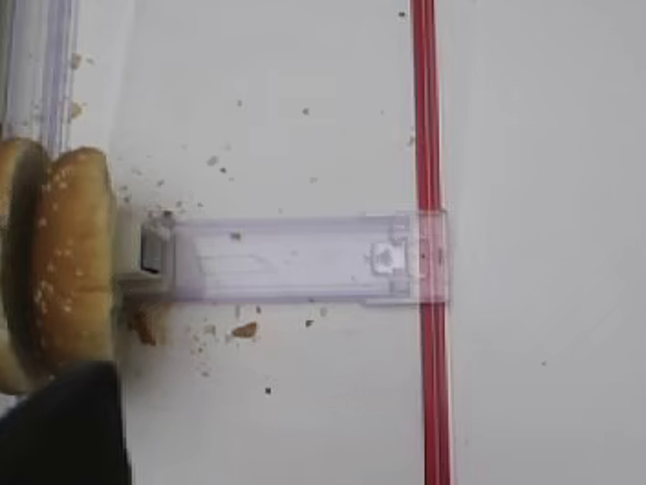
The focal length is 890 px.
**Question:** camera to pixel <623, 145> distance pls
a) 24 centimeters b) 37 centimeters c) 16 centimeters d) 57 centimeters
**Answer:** b

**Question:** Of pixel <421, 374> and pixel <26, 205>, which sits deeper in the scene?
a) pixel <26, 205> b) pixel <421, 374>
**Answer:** b

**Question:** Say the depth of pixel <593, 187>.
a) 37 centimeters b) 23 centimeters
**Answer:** a

